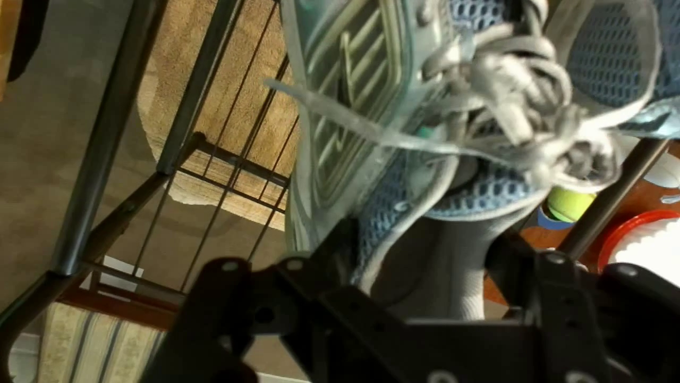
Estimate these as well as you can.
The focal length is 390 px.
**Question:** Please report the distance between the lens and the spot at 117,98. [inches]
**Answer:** 7.8 in

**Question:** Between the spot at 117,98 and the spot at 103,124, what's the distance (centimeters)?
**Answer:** 1.7 cm

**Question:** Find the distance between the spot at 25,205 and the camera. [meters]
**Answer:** 1.348 m

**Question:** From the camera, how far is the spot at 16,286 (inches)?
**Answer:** 57.6 in

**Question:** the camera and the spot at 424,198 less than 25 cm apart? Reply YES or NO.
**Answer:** YES

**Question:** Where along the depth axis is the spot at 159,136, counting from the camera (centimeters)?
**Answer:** 52.6 cm

